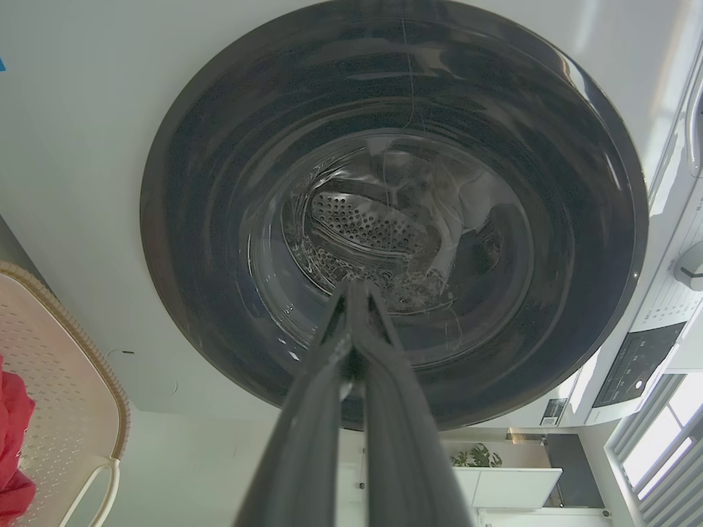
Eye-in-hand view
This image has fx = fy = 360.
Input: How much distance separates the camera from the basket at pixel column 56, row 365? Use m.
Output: 0.393 m
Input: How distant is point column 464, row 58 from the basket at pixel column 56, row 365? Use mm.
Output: 511 mm
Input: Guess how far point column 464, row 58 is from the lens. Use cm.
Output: 26.4 cm
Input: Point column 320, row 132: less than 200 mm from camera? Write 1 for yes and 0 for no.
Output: 0
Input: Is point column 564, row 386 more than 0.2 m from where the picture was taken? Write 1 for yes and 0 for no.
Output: 1
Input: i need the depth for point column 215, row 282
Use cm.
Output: 39.9 cm
